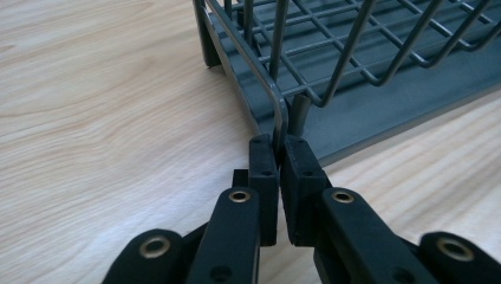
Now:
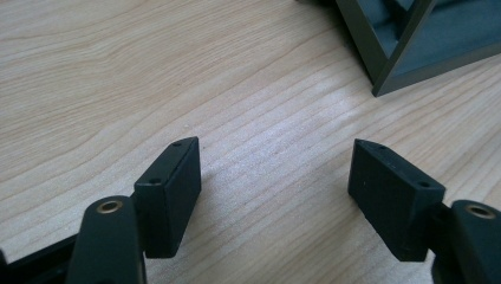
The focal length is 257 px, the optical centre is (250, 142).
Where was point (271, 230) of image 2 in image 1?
out of view
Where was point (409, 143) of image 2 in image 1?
hidden
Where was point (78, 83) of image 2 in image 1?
[71, 175]
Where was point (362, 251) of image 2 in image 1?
out of view
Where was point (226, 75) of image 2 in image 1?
[230, 165]
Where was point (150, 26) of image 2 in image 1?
[149, 101]
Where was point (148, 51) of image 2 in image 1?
[147, 134]
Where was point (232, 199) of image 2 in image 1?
out of view
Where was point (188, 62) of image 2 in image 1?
[190, 148]
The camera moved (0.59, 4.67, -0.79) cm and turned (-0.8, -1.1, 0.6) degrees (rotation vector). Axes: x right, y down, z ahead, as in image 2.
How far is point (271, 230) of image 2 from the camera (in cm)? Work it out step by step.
Match in image 1: out of view, so can't triangulate
Depth ≈ 10.1 cm
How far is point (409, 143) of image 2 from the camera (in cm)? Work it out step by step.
Match in image 1: hidden, so can't triangulate
Depth ≈ 11.9 cm
